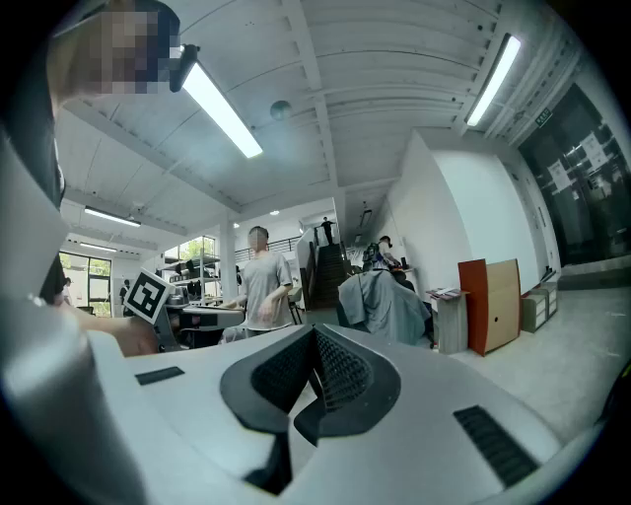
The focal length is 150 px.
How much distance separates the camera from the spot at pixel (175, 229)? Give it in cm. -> About 296.1 centimeters
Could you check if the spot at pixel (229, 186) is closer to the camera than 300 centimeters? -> Yes
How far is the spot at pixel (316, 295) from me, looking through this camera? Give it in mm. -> About 5275 millimeters
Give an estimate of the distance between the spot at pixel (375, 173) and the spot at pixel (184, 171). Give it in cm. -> About 325.1 centimeters
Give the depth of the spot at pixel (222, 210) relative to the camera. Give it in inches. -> About 114.0 inches
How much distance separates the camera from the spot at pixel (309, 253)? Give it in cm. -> About 618.4 centimeters
